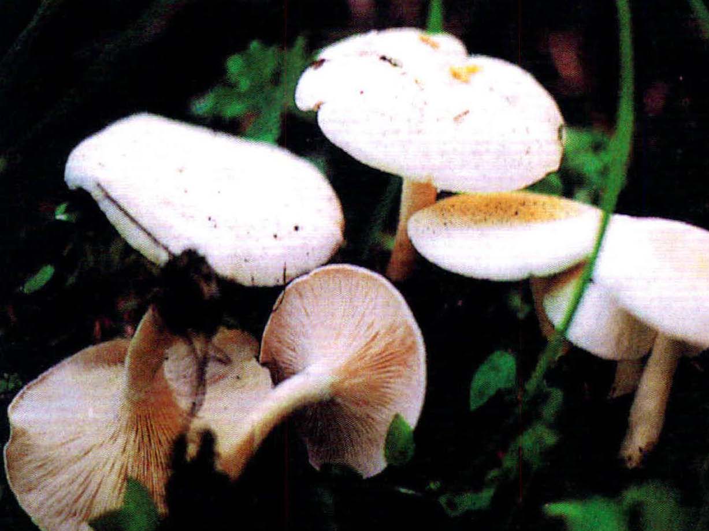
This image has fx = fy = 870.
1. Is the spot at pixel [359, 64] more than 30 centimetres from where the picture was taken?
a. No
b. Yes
a. No
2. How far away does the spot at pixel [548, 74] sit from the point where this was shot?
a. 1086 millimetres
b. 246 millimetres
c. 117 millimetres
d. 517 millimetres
b. 246 millimetres
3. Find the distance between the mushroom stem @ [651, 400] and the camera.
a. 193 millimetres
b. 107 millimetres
a. 193 millimetres
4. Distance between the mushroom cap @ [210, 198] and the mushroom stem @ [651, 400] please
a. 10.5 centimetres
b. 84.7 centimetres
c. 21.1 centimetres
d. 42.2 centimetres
a. 10.5 centimetres
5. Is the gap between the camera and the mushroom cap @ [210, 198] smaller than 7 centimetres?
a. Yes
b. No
b. No
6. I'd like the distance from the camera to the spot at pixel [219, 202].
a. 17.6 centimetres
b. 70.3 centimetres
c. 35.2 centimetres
a. 17.6 centimetres
